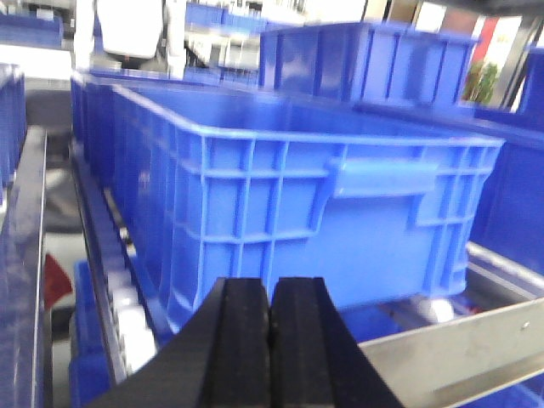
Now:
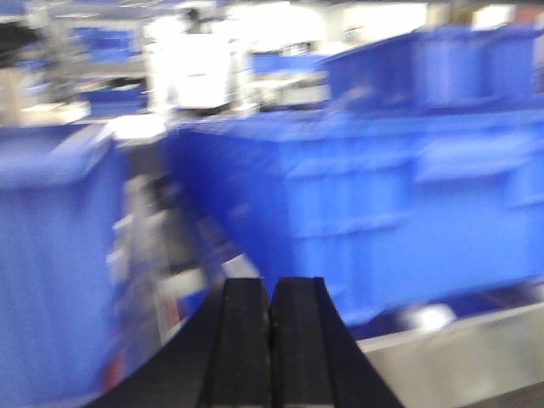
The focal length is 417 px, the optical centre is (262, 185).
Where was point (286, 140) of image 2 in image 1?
[204, 137]
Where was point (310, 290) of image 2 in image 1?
on the gripper
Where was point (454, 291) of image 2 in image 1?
[352, 302]
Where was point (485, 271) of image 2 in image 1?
[383, 285]
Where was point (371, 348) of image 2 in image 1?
hidden
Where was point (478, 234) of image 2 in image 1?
[383, 249]
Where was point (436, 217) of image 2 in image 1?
[347, 230]
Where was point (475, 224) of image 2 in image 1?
[381, 240]
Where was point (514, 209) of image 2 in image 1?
[419, 229]
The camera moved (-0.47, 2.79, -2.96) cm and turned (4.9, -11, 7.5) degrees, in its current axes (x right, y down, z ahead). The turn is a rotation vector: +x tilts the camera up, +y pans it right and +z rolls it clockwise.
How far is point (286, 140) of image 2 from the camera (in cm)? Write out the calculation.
Same point in image 1: (204, 137)
Lens distortion: small
Without the rotation = (204, 137) rotated by (-4.9, 11, -7.5) degrees = (281, 176)
Parallax in y = 176 - 140 = 36 px
Pixels from centre = 176 - 185 = -9 px
Depth = (focal length * move down - pixels from centre * move ahead) / parallax = (417 * 2.79 - (-9) * (-2.96)) / 36 = (1163.43 - 26.64) / 36 = 1136.79 / 36 = 31.6 cm
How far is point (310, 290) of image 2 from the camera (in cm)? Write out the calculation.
Same point in image 1: it moves with the camera, so can't triangulate
Depth by eye ≈ 10.4 cm
